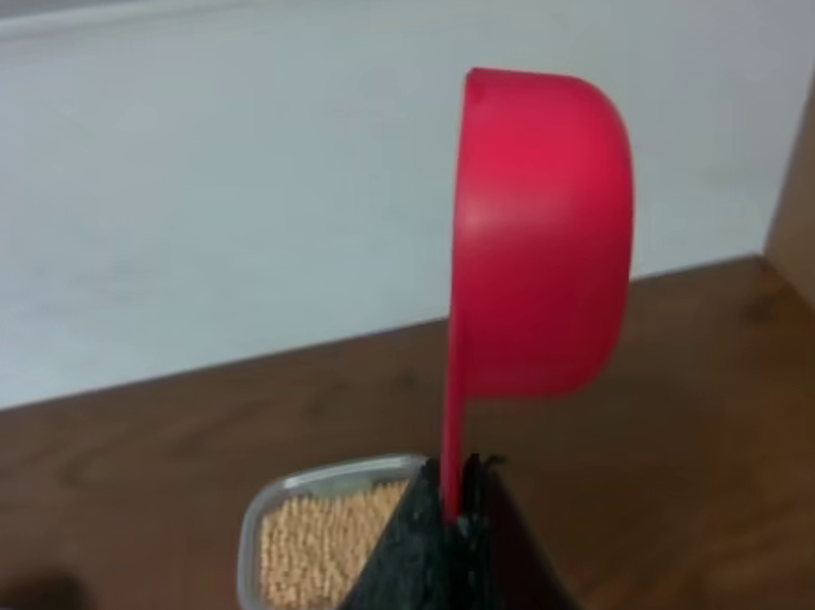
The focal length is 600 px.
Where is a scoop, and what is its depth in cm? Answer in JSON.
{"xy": [544, 172], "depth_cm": 8.4}
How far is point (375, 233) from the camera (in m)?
0.590
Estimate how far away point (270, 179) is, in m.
0.532
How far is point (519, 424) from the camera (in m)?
0.581
